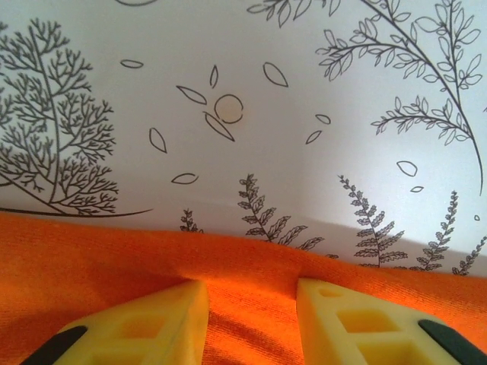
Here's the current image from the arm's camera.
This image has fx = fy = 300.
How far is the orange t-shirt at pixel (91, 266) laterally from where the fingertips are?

left 4.3 cm

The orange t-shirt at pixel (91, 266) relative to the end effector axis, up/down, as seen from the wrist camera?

up 1.7 cm

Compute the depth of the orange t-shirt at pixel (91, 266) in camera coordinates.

7.9 cm

